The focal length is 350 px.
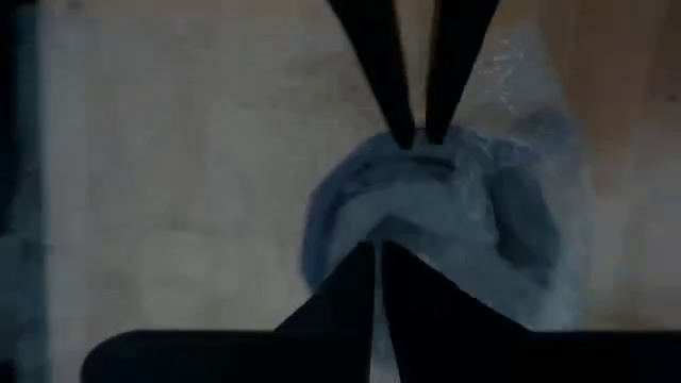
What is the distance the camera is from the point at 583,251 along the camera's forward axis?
0.211m

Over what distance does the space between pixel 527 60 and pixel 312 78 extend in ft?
0.423

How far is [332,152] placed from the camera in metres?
0.216

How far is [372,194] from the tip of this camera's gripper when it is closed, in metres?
0.021

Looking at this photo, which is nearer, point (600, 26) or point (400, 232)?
point (400, 232)

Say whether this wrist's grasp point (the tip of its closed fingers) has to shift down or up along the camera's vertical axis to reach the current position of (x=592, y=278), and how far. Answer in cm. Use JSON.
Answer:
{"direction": "down", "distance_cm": 3.4}

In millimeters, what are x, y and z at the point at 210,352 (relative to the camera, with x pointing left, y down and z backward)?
(13, 16, -34)

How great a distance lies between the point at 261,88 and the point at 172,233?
0.112 meters

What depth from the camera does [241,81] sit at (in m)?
0.216

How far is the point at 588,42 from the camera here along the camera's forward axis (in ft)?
0.656

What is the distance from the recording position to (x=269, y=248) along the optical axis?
22.5 centimetres

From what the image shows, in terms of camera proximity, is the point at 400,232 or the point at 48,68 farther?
the point at 48,68

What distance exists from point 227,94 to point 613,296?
0.273 m

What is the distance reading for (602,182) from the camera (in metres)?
0.207

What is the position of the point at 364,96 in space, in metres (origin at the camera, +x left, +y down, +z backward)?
(-0.014, -0.059, -0.211)

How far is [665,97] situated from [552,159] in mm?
72

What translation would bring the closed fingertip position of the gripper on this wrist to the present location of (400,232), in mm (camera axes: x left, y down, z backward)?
(-10, -5, -7)

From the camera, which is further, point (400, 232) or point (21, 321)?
point (21, 321)

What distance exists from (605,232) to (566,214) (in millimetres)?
27

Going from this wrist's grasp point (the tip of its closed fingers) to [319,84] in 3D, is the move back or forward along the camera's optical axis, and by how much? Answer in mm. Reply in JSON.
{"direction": "forward", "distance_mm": 103}

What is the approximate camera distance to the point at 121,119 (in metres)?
0.226

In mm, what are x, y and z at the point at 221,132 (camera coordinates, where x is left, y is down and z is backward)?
(76, -39, -220)

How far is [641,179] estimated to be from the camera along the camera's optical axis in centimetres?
20.5

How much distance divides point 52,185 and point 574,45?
1.137 feet

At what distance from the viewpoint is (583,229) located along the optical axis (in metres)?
0.210
